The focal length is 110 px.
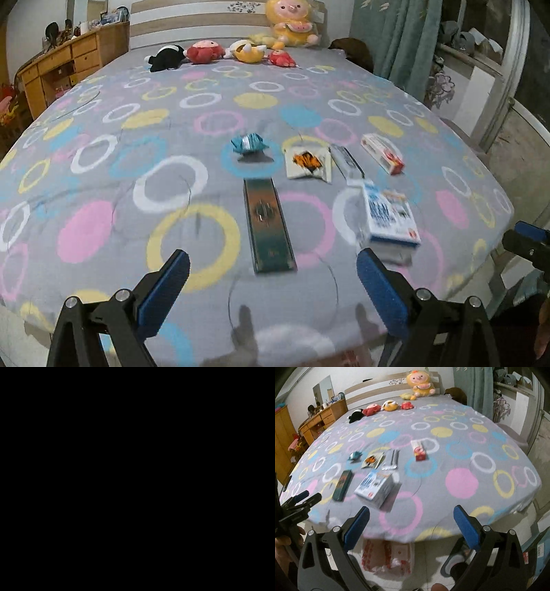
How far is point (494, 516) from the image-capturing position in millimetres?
199

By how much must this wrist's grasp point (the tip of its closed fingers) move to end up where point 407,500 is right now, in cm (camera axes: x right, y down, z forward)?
(-1.2, 1.8, 11.8)

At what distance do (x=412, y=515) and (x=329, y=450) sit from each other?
64.7cm

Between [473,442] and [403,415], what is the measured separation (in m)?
0.529

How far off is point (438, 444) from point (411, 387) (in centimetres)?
155.4

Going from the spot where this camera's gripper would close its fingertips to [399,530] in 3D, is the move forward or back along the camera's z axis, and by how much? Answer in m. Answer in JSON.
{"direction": "forward", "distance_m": 0.083}

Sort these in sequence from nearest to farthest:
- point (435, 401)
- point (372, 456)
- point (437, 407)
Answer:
point (372, 456), point (437, 407), point (435, 401)

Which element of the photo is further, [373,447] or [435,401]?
[435,401]

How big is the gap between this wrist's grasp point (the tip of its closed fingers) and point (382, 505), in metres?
0.139

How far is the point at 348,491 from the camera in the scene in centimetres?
27.9

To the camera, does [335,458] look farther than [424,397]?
No

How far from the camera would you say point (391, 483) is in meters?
0.262

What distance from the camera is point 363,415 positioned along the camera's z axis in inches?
35.79

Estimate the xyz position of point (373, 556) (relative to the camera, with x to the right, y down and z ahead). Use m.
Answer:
(-0.199, 0.398, 0.399)

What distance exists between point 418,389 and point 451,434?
133.1 cm

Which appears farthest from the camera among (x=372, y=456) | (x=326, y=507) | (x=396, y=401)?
(x=396, y=401)

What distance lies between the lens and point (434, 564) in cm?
45.2

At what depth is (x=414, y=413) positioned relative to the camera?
0.693 metres

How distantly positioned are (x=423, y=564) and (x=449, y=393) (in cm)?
199.6

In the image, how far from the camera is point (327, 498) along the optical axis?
10.56 inches

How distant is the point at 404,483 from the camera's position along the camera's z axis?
282mm

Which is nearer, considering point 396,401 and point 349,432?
point 349,432

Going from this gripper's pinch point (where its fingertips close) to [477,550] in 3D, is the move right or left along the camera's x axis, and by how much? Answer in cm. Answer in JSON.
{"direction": "right", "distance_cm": 4.6}

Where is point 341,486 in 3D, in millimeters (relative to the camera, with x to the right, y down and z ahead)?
(-216, 27, 272)

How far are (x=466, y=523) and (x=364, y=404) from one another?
2.206 meters

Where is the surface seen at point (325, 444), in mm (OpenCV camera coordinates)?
(-688, -258, 595)

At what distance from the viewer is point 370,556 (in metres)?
0.381
